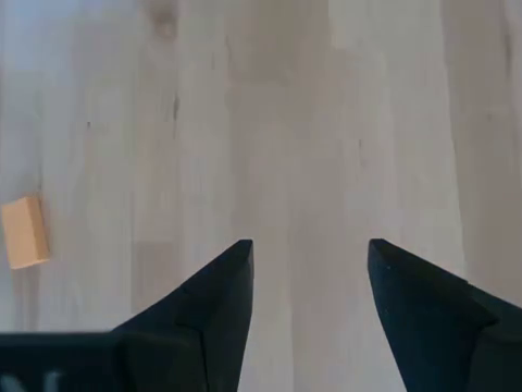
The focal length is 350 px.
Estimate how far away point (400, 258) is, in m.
0.087
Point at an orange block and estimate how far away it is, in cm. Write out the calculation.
Pixel: (25, 231)
Endpoints: (19, 198), (31, 266)
Apparent span = √((31 − 19)² + (266 − 198)²) = 69 px
True span ≈ 6.4 cm
Distance = focal length × true span / apparent span = 350 × 6.4 / 69 = 32.5 cm
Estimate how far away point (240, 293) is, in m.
0.082
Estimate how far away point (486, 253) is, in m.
0.276
